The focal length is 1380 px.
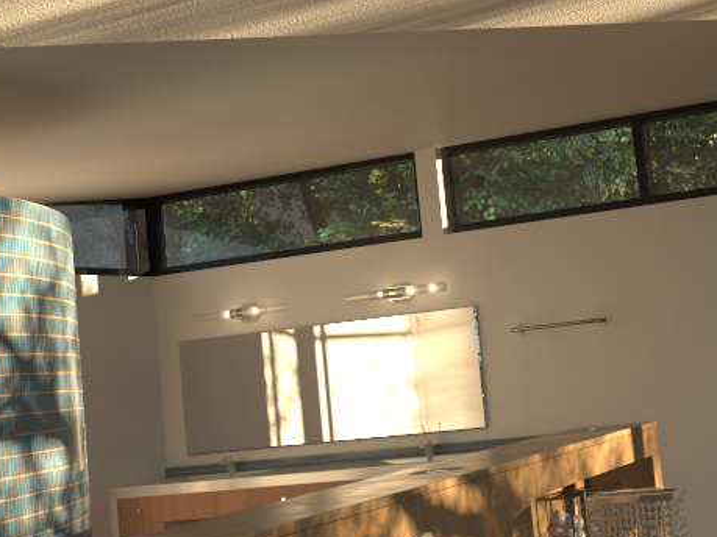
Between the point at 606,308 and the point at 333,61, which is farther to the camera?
the point at 606,308

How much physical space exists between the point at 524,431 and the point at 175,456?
226 cm

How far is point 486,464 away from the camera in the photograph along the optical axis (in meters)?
3.58

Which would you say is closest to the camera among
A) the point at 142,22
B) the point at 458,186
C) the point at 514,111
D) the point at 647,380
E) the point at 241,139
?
the point at 142,22

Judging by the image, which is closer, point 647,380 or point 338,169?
point 647,380

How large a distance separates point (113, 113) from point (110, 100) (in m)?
0.30

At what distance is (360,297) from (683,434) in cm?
197

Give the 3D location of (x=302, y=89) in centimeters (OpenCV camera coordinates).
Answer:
(-17, -54, 424)

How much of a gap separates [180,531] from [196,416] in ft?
18.9

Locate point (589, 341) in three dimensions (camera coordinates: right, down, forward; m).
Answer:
(1.23, 0.39, 7.29)

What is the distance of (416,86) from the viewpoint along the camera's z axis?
456 centimetres

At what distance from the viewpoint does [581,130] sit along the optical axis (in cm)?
743

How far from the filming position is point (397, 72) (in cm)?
412

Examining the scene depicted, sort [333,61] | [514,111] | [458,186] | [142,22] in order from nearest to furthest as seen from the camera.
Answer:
[142,22] < [333,61] < [514,111] < [458,186]

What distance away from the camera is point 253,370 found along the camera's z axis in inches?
326

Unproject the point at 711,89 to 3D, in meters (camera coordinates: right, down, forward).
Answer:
(1.65, -0.84, 6.31)

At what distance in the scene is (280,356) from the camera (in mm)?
8183

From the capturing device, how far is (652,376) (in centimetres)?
712

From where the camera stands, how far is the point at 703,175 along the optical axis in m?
7.09

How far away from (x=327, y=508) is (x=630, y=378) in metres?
4.56

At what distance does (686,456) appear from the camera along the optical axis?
7.02 meters

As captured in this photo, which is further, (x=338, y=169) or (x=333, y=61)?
(x=338, y=169)

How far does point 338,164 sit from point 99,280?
1514 millimetres
